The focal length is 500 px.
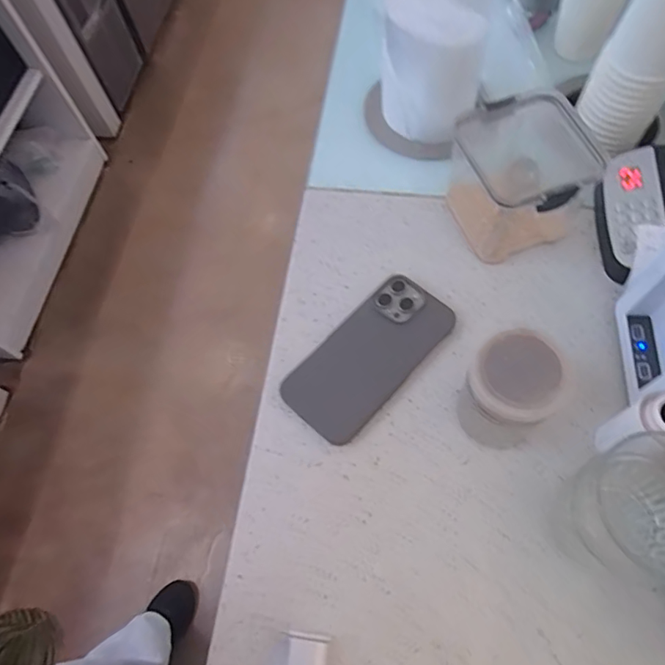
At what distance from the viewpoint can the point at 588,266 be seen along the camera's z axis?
0.475 metres

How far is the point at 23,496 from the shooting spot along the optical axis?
47.50 inches

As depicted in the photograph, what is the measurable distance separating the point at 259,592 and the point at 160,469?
953 millimetres

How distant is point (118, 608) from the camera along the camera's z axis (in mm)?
1058

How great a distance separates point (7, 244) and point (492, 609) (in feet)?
4.871

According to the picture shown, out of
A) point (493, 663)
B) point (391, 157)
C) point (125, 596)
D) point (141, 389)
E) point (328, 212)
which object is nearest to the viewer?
point (493, 663)

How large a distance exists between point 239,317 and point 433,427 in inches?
42.16

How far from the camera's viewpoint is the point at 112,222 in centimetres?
156.0

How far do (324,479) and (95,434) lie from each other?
3.427 feet

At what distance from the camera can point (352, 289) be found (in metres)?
0.487

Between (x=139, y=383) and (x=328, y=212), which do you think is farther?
(x=139, y=383)

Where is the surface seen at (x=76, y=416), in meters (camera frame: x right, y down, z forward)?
(-0.630, 0.209, 1.284)

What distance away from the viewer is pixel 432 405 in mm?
427

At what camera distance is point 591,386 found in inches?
16.83

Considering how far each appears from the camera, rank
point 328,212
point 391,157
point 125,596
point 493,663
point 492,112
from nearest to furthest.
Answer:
point 493,663
point 492,112
point 328,212
point 391,157
point 125,596

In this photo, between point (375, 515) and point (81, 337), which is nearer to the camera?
point (375, 515)

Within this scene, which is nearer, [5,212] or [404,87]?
[404,87]

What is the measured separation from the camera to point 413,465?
1.331 feet

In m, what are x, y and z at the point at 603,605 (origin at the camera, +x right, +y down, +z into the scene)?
(0.199, 0.201, 0.346)

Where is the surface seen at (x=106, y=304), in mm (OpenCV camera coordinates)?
(-605, -73, 1411)

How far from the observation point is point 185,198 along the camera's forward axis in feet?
5.282

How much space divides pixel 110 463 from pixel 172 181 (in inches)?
34.41

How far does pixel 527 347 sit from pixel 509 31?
43.3cm
